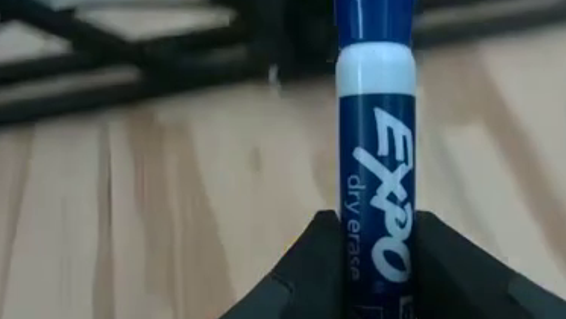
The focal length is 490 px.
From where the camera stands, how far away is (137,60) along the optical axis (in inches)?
17.99

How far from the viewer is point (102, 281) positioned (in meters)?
0.404

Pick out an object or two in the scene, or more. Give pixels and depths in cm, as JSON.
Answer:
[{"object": "blue marker", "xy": [375, 142], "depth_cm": 8.7}]

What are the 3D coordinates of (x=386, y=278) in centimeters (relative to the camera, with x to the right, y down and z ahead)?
(1.9, 2.1, 8.8)

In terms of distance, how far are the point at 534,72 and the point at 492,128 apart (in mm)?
97

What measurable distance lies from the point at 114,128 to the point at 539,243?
0.400 m

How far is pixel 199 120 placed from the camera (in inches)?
19.15

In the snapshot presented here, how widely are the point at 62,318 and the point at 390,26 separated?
0.382 metres

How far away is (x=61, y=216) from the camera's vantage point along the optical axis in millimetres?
437

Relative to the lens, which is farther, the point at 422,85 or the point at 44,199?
the point at 422,85

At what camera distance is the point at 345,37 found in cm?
9.2

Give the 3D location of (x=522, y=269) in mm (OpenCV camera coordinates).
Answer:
(197, 90, 388)

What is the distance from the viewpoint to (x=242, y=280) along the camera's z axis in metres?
0.398

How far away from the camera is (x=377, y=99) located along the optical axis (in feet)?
0.284

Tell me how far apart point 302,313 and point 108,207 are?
40.6 centimetres

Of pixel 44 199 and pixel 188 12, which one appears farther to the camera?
pixel 188 12

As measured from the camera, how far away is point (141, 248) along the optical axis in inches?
16.44
